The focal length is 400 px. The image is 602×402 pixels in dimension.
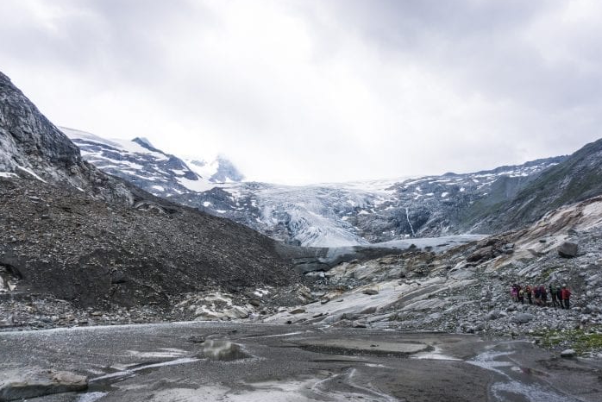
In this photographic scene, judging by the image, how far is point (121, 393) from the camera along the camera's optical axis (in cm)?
1056

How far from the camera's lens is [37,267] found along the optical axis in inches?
1424

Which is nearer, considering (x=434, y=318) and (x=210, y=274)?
(x=434, y=318)

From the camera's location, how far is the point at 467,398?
10.0 metres

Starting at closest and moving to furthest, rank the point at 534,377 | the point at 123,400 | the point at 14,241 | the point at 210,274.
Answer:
the point at 123,400
the point at 534,377
the point at 14,241
the point at 210,274

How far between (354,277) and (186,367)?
6175 centimetres

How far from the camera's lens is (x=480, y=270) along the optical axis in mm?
42177

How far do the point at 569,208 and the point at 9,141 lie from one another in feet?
271

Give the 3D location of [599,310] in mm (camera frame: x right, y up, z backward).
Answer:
(16492, -6070, -21612)

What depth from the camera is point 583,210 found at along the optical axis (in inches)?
1935

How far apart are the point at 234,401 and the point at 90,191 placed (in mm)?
71791

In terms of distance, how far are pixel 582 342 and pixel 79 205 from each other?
2120 inches

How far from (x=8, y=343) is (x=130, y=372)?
408 inches

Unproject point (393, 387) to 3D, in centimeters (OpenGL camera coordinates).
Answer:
(259, -522, -1105)

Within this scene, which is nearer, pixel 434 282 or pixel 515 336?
pixel 515 336

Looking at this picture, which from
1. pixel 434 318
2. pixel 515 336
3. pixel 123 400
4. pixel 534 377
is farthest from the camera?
pixel 434 318

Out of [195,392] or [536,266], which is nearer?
[195,392]

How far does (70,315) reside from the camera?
31775 mm

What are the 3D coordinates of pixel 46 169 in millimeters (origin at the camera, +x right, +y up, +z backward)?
(-41634, 5142, -65239)

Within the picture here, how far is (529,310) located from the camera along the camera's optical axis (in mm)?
25320

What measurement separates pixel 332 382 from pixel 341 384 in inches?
13.5

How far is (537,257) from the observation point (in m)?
37.9

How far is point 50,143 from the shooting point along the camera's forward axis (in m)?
71.6
